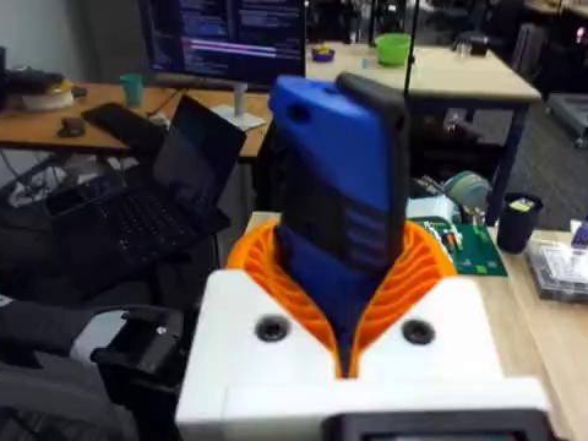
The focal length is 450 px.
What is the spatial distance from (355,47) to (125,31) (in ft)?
5.571

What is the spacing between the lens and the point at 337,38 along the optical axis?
3156 millimetres

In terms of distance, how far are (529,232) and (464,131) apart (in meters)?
2.178

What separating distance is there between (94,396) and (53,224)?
0.651m

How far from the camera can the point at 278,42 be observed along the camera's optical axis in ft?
4.787

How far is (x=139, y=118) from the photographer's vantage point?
1679 mm

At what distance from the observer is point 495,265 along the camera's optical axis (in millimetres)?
835

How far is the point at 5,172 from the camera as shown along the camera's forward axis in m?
2.771

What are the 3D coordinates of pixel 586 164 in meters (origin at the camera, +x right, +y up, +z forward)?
(2.421, 0.462, 3.519)

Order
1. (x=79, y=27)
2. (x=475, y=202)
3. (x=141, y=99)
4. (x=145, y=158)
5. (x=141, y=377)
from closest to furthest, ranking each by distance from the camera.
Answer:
(x=141, y=377) → (x=475, y=202) → (x=145, y=158) → (x=141, y=99) → (x=79, y=27)

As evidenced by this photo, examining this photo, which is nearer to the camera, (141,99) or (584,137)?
(141,99)

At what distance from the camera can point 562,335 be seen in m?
0.688

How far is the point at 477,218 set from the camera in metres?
1.116

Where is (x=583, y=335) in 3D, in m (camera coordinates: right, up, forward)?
(0.467, -0.185, 0.688)

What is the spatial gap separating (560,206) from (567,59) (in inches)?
93.99

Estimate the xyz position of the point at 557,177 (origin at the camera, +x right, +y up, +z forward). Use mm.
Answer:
(2059, 339, 3333)

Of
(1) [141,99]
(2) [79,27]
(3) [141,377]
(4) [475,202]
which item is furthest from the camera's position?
(2) [79,27]

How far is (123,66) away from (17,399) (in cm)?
349.5

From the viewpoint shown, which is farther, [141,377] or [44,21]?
[44,21]

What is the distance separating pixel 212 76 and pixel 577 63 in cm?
440.3

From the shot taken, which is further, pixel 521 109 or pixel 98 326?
pixel 521 109

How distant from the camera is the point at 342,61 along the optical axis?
2704 mm

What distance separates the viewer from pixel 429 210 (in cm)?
102.6
